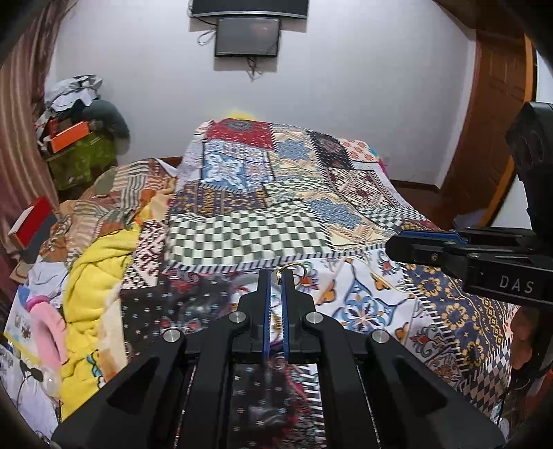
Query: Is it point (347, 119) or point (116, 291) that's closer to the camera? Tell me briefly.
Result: Closer: point (116, 291)
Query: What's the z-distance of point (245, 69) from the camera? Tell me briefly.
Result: Roughly 111.4 cm.
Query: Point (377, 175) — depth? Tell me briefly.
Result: 72.6 cm.
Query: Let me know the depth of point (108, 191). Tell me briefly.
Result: Roughly 72.7 cm.
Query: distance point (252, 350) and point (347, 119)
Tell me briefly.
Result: About 166.9 cm.
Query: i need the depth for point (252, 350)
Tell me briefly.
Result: Estimated at 6.6 cm.
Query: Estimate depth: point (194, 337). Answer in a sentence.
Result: I'd estimate 6.8 cm.
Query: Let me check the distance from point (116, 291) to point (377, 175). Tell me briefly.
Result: Approximately 83.8 cm.
